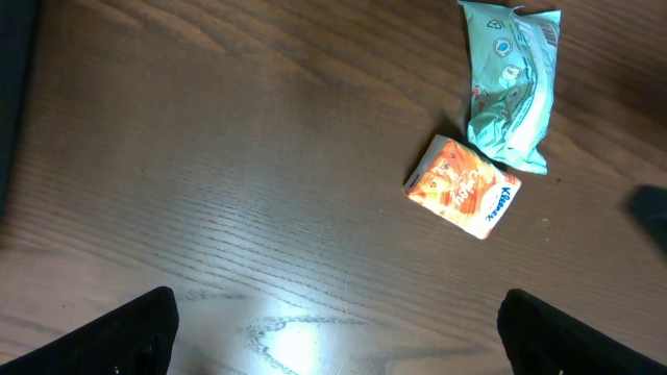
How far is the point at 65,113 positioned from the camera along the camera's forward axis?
247 mm

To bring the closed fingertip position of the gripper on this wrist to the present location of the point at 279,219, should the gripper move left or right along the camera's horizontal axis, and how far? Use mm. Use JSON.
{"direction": "left", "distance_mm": 45}

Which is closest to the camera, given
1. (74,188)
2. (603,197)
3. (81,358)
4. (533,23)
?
(81,358)

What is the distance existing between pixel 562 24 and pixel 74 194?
0.40m

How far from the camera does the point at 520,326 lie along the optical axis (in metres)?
0.09

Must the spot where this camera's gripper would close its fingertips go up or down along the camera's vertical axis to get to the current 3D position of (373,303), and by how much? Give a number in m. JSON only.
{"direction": "down", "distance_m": 0.065}

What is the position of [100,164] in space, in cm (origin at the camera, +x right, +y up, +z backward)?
(-17.9, 1.8, -25.5)

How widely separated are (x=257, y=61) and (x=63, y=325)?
265 millimetres

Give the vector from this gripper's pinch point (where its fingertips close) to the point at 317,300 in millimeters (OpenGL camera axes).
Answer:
(-15, -61, -191)

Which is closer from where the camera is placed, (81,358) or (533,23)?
(81,358)

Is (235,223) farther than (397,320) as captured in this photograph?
No

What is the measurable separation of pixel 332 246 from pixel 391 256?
50 millimetres

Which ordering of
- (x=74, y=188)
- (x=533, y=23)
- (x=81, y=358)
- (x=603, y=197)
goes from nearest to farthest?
(x=81, y=358) < (x=533, y=23) < (x=74, y=188) < (x=603, y=197)

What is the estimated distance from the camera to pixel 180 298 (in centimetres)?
27.7

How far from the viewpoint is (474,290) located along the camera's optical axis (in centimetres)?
29.5

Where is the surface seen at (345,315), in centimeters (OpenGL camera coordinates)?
(0.8, -10.9, -29.0)

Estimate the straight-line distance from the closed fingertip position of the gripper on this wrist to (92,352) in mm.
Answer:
56

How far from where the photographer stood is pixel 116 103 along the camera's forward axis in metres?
0.25

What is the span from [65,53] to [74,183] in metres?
0.10

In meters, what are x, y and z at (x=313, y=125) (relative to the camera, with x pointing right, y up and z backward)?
(-0.018, 0.048, -0.262)

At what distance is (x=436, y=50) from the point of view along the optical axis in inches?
10.21

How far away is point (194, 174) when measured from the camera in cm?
26.1

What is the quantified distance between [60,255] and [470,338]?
1.149 ft

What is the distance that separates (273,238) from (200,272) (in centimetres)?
6.6

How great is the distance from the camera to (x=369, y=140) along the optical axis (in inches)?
10.51

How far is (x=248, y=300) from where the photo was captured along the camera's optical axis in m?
0.28

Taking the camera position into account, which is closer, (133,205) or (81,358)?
(81,358)
